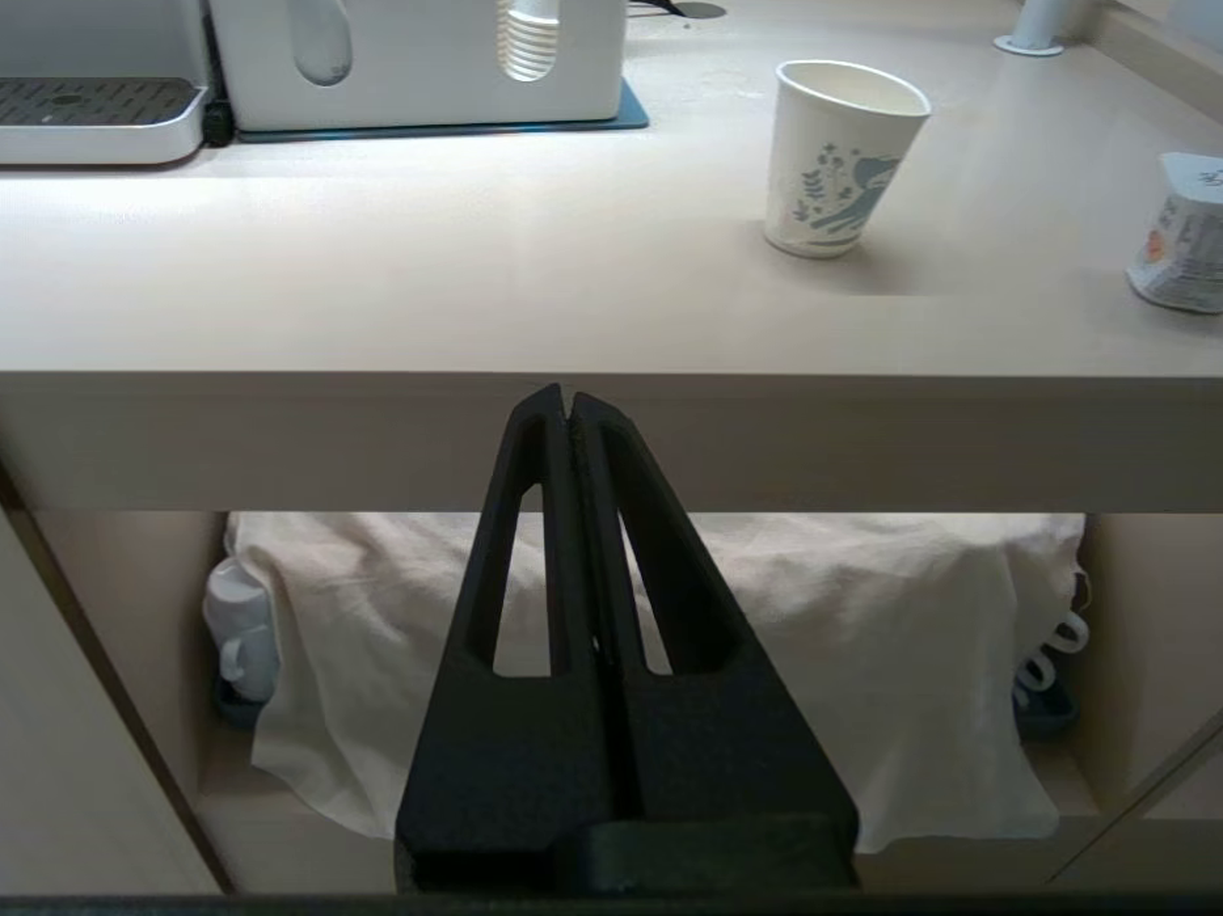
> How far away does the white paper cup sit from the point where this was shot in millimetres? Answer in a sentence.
In camera coordinates, the white paper cup has a depth of 438 millimetres.
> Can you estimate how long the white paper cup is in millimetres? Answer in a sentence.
The estimate for the length of the white paper cup is 101 millimetres.
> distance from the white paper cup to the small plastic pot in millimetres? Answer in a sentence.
The white paper cup and the small plastic pot sit about 177 millimetres from each other.
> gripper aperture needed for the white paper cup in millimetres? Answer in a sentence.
The breadth of the white paper cup is about 66 millimetres.
